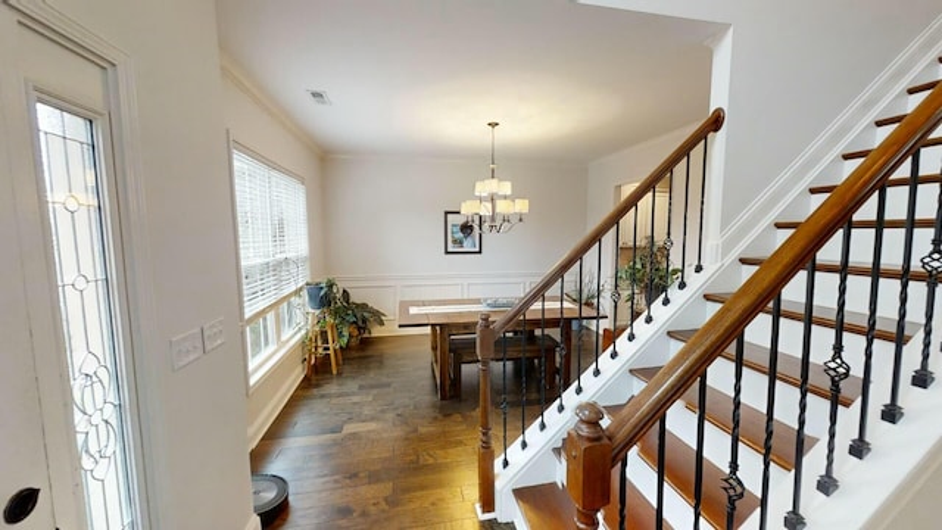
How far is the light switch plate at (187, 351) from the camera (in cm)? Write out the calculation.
Edges: (200, 327), (174, 369)
Actual size ≈ 17.8 cm
Size in pixels = √((200 − 174)² + (369 − 327)²) = 49 px
Focal length ≈ 380 px
Distance from the camera = focal length × actual size / size in pixels = 380 × 17.8 / 49 = 138.0 cm
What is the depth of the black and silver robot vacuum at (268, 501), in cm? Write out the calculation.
Edges: (260, 473), (263, 529)
Actual size ≈ 31.5 cm
Size in pixels = √((263 − 260)² + (529 − 473)²) = 56 px
Distance from the camera = focal length × actual size / size in pixels = 380 × 31.5 / 56 = 213.8 cm
